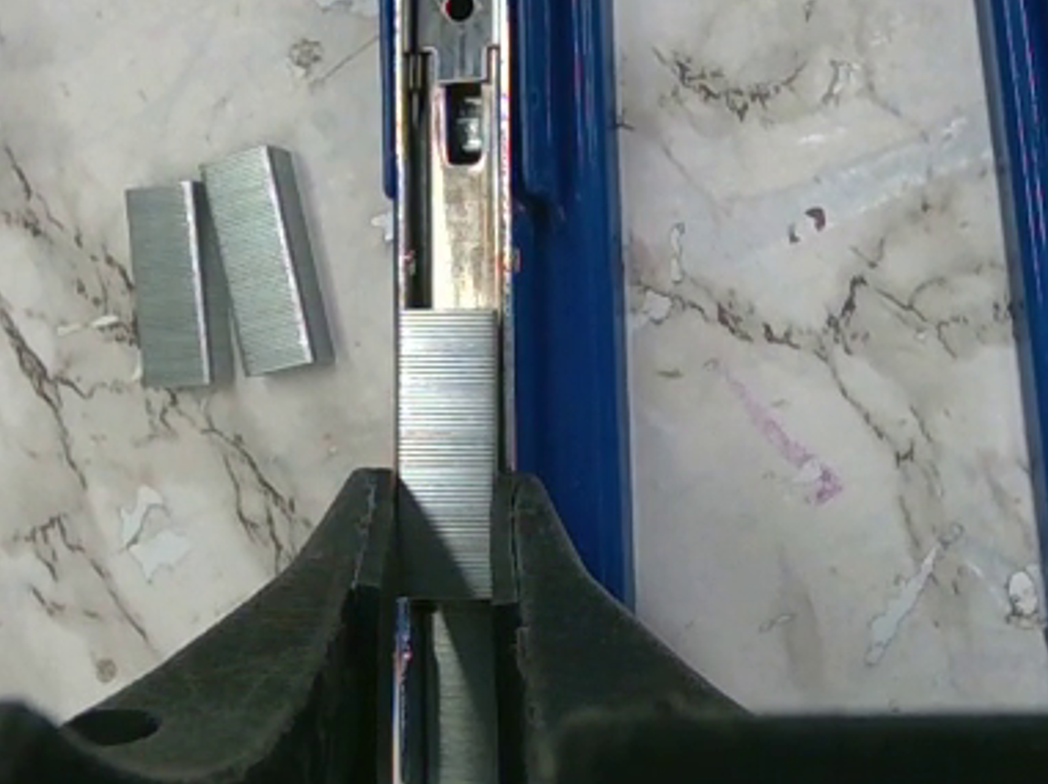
- the silver staple strip seen at column 449, row 339 how wide
- approximately 1.2 centimeters
- To pick up the short ribbed silver-grey strip seen at column 248, row 180, how wide is it across?
- approximately 1.4 centimeters
- From the camera, how far is the short ribbed silver-grey strip seen at column 248, row 180?
- approximately 18.8 centimeters
- Work out how far the silver staple strip seen at column 449, row 339 is from the camera's viewpoint.
- approximately 15.1 centimeters
